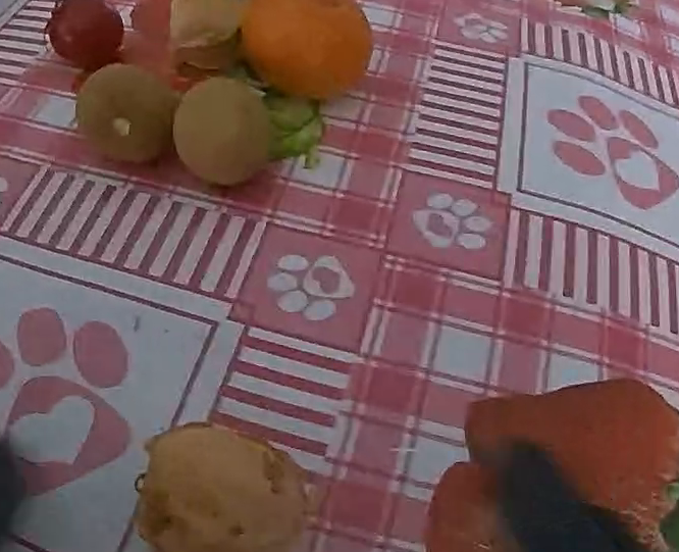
Query: How far off is pixel (635, 45) from whoever took this picture?
Result: Depth: 8.6 inches.
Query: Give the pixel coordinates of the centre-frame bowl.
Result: I can't spot any centre-frame bowl.
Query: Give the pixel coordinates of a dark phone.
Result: No dark phone in view, so I can't say.
Query: Point to a dark red round fruit.
Result: (87, 30)
Query: From this vantage point, how far off is pixel (250, 311)?
Result: Its depth is about 5.5 inches.
